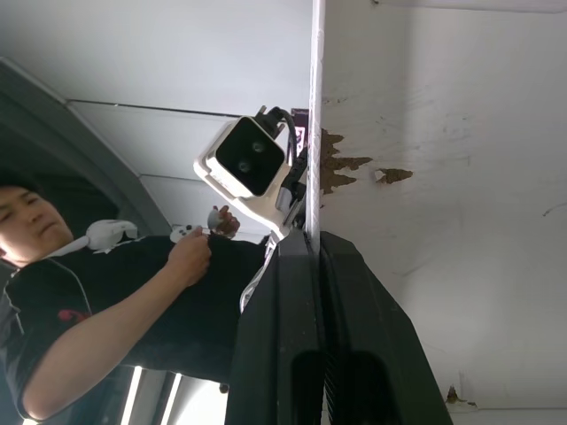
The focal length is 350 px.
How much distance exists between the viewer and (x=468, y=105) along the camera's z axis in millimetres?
128

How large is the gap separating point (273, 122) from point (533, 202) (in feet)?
0.57

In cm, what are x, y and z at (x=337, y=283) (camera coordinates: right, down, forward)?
(1.2, 1.5, 7.2)

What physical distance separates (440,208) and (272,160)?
130 millimetres

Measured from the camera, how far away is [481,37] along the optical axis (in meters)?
0.13

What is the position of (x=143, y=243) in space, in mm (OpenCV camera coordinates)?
(-335, 78, 865)

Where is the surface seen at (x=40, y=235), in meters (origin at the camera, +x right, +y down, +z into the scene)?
(-0.584, 0.057, 0.847)

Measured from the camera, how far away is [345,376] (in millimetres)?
63

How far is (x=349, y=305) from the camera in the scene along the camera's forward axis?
6.8 cm

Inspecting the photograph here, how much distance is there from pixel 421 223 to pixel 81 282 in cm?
80.3

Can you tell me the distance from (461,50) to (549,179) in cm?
5.8

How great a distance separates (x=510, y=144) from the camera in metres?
0.13

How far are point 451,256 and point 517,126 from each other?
2.21 inches

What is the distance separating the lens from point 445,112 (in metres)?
0.13

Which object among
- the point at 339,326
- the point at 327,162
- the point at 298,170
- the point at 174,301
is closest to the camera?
the point at 339,326

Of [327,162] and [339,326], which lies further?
[327,162]

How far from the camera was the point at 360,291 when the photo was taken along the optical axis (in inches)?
2.77

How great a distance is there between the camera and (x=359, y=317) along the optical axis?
0.07 metres

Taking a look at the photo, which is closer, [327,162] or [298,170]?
[327,162]

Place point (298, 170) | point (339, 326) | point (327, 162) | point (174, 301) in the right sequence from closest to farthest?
point (339, 326), point (327, 162), point (298, 170), point (174, 301)

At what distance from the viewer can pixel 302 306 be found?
0.222 ft

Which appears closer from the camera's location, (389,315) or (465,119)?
(389,315)

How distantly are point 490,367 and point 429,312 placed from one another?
0.03 m
